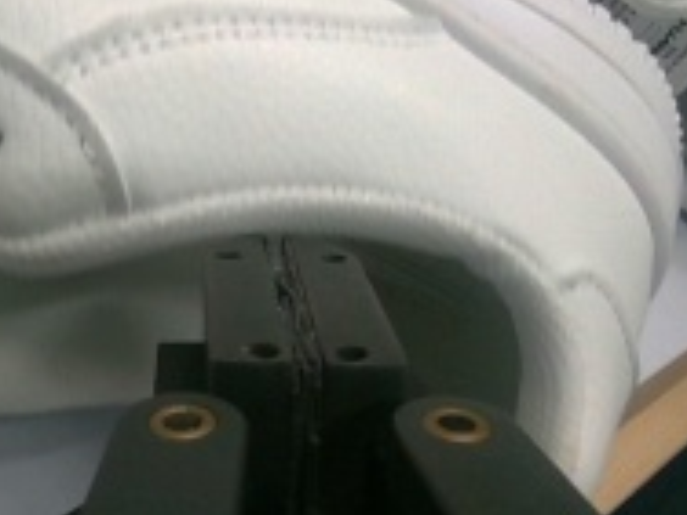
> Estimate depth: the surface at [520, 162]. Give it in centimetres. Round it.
About 12 cm from the camera.
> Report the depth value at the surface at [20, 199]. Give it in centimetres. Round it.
9 cm, roughly.
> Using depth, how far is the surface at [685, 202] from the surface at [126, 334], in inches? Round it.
Somewhere around 10 in.
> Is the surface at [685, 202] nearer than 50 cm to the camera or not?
Yes.
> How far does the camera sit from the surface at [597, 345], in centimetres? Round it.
The camera is 12 cm from the surface at [597, 345].
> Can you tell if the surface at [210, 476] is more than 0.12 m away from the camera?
No.
